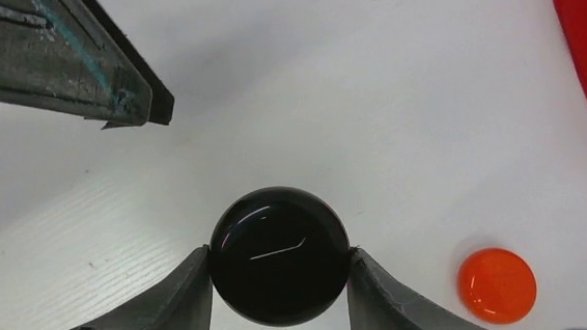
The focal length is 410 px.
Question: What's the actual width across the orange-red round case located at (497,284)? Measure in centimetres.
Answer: 4.8

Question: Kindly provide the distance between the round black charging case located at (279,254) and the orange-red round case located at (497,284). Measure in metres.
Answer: 0.186

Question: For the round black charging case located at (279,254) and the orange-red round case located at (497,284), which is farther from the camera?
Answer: orange-red round case

